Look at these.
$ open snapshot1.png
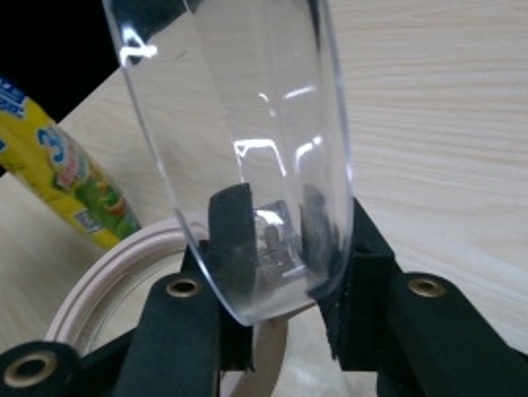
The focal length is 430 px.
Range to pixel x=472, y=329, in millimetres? about 63 mm
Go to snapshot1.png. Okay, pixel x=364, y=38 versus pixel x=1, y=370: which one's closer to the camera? pixel x=1, y=370
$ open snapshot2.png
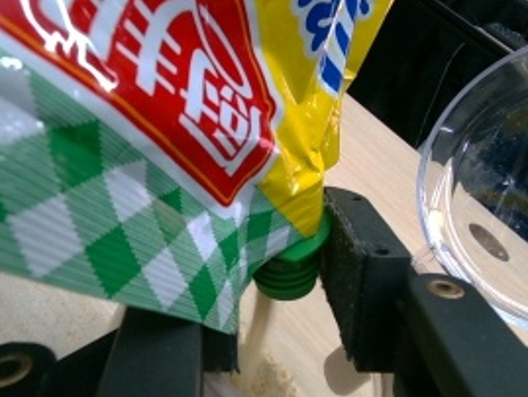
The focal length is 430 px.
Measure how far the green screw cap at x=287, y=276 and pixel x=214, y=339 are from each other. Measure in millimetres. about 27 mm
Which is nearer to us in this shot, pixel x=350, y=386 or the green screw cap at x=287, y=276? the green screw cap at x=287, y=276
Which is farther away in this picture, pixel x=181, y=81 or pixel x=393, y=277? pixel x=393, y=277
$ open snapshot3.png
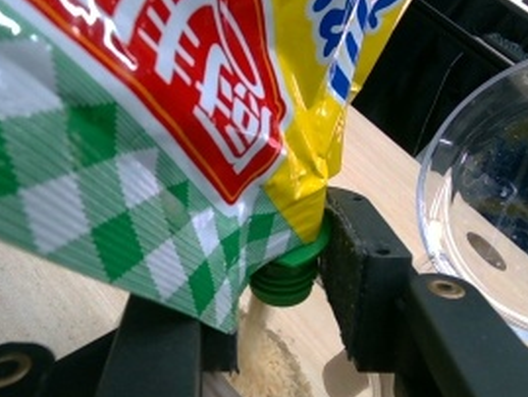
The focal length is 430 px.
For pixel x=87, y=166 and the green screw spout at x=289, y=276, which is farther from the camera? the green screw spout at x=289, y=276
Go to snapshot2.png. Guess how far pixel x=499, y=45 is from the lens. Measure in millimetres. about 1060 mm
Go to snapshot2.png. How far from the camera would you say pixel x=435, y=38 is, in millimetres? about 1790 mm
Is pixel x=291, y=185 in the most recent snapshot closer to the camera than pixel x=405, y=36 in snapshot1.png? yes
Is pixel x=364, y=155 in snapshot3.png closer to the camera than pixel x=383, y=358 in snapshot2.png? no
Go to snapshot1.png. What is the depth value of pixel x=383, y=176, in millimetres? about 248 mm
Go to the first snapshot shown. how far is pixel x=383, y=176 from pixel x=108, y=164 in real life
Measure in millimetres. about 263 mm
